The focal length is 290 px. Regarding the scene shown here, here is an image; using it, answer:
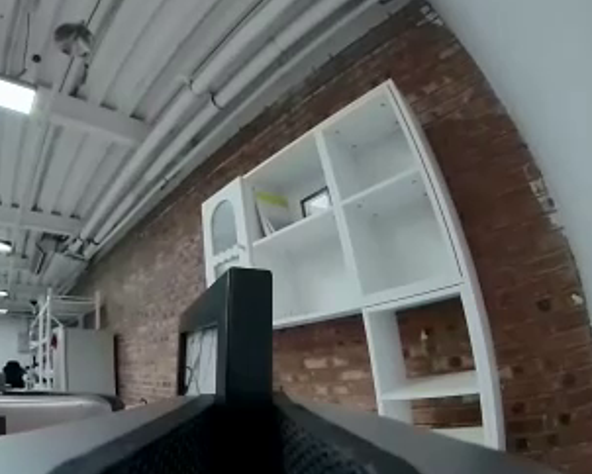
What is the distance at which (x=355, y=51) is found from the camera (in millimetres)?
1378

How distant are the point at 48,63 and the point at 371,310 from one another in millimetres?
2103

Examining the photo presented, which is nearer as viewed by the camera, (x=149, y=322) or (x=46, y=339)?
(x=149, y=322)

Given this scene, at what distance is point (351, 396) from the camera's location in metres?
1.090

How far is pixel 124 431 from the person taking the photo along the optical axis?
6.4 cm

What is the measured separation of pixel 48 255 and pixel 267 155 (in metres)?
3.169

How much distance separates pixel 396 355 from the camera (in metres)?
0.902

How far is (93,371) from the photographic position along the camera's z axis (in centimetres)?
211.7

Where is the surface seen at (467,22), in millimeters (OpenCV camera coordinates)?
(572, -681, 804)

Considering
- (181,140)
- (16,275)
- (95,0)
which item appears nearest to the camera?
(95,0)

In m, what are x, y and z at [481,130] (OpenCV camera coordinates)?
(0.674, -0.381, 0.992)

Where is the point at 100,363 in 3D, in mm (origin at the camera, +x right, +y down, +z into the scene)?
(-1742, 1162, 2206)

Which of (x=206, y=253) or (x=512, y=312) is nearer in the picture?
(x=512, y=312)

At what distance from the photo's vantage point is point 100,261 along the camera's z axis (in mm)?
3019

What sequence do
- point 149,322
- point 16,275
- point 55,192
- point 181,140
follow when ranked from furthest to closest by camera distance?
point 16,275 > point 55,192 > point 149,322 > point 181,140

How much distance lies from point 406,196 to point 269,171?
0.553 m

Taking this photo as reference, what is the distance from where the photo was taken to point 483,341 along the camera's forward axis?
2.068ft

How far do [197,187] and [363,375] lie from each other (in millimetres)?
1582

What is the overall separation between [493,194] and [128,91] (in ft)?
6.750

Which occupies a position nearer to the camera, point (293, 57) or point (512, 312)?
point (512, 312)

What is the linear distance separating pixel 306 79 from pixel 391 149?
2.432ft

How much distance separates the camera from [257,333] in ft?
0.328

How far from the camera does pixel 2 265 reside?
2.836 m
